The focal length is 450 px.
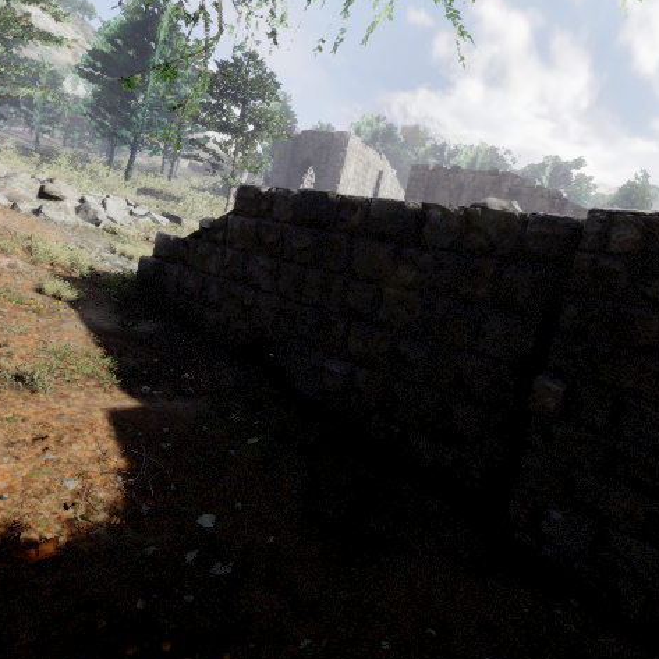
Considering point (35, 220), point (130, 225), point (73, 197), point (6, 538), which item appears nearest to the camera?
point (6, 538)

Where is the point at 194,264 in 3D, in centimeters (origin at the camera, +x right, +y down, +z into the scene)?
(-207, -103, 707)

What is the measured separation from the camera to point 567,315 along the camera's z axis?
11.2 ft

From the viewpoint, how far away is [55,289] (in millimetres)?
6353

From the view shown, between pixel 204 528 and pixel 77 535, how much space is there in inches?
29.9

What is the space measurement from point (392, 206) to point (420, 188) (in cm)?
2315

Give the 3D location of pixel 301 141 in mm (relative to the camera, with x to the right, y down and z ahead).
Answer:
(-1876, -13255, 31262)

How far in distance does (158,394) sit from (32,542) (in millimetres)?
2121

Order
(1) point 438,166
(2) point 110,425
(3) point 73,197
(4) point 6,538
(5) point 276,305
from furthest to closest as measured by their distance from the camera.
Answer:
(1) point 438,166, (3) point 73,197, (5) point 276,305, (2) point 110,425, (4) point 6,538

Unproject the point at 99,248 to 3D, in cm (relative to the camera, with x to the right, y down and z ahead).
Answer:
(-474, -170, 964)

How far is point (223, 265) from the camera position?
663 centimetres

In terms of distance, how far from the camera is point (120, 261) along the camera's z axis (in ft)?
30.5

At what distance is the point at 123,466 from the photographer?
367 cm

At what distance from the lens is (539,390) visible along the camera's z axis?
3.50 meters

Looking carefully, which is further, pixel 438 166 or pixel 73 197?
pixel 438 166

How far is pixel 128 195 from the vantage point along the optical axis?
18010 millimetres

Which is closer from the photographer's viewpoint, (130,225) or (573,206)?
(130,225)

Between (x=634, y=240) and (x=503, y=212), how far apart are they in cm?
123

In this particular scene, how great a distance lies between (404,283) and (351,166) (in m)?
27.1

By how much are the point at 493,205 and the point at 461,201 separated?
73.7 ft

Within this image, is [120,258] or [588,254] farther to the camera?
[120,258]

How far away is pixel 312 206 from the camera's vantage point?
555 centimetres

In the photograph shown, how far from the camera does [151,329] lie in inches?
251
